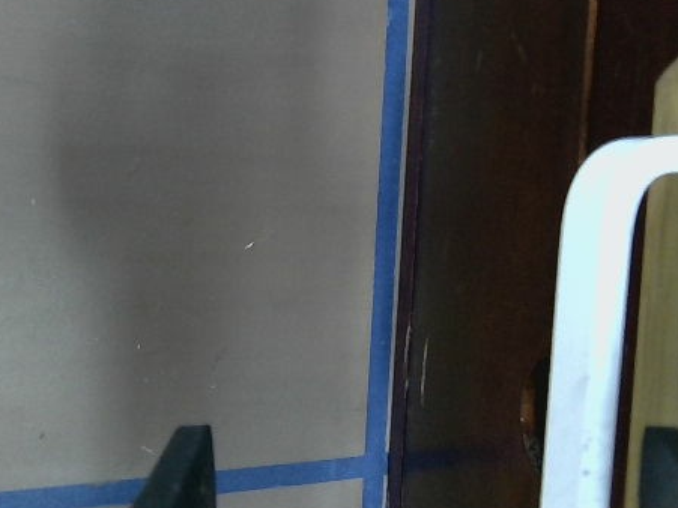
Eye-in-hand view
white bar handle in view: yes
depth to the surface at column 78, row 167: 26 centimeters
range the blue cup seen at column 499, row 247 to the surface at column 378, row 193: blue cup not visible
